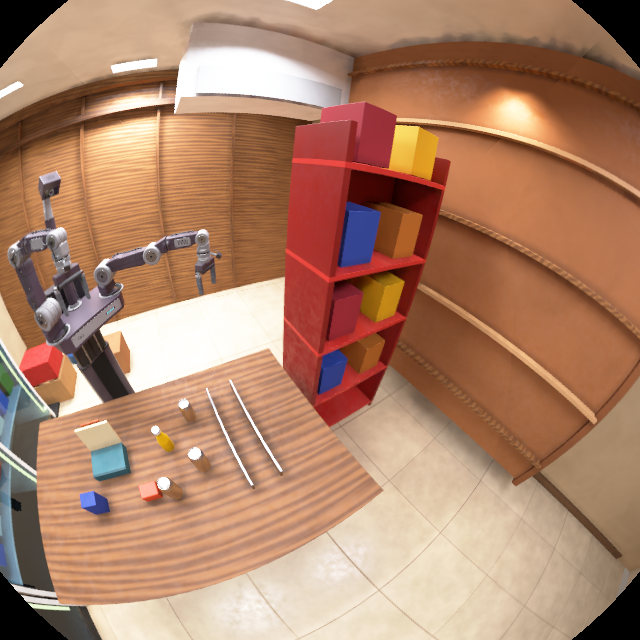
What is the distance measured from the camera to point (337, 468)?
84.5 cm

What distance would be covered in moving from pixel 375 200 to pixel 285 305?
30.65 inches

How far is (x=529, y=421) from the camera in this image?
43.60 inches

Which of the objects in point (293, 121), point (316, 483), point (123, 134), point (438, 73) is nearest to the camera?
point (316, 483)

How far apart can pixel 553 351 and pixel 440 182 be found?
1.141 metres

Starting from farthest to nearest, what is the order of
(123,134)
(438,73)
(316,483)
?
(123,134)
(438,73)
(316,483)

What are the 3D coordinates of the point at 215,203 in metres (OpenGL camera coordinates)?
(-1.291, 1.439, -2.608)

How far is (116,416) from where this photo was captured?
82.4 cm

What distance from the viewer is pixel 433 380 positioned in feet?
5.825

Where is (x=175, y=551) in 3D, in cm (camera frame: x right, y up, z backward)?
(-49.3, -79.0, -46.0)

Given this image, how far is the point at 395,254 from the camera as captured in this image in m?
1.159

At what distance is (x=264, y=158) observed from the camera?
2.609 meters

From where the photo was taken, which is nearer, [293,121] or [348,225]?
[348,225]

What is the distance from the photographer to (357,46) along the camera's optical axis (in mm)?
1096

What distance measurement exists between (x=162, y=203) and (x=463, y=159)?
293.9 centimetres

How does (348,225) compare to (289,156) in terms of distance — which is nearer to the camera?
(348,225)

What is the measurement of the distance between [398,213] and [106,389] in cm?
192.8

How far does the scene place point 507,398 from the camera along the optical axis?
1247 millimetres

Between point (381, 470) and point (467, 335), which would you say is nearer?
point (467, 335)

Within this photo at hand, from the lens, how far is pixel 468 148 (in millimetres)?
1024

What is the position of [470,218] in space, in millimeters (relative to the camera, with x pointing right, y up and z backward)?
(911, 614, -1203)

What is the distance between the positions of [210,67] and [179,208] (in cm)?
180.0

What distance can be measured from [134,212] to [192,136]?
1.084m
